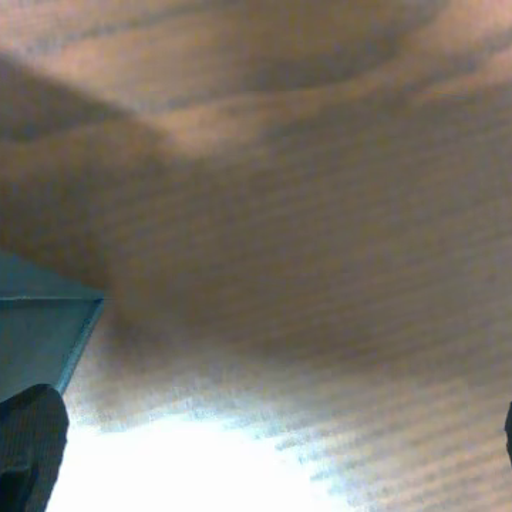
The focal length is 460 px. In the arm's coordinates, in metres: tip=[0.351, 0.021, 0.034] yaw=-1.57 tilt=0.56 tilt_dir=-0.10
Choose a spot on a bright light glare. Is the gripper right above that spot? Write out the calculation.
Bright light glare: at (179, 464)
Spot straight below the gripper: (272, 387)
Error right in the image ≈ -0.027 m
Error up in the image ≈ -0.022 m
Image right, in the arm's axes = (cos(yaw), sin(yaw)) = (cos(-1.57), sin(-1.57)) = (0.001, -1.000)
Image up, in the arm's axes = (-sin(yaw), cos(yaw)) = (1.000, 0.001)
Move = error right × image right + error up × image up = -0.027 × (0.001, -1.000) + (-0.022) × (1.000, 0.001) = (-0.022, 0.027) m
Target = tip + move = (0.351, 0.021) + (-0.022, 0.027) = (0.329, 0.048) m
Distance to move = √((-0.022)² + 0.027²) = 0.035 m
Lined up (within 0.02 m)? 0.035 ≥ 0.02, so no
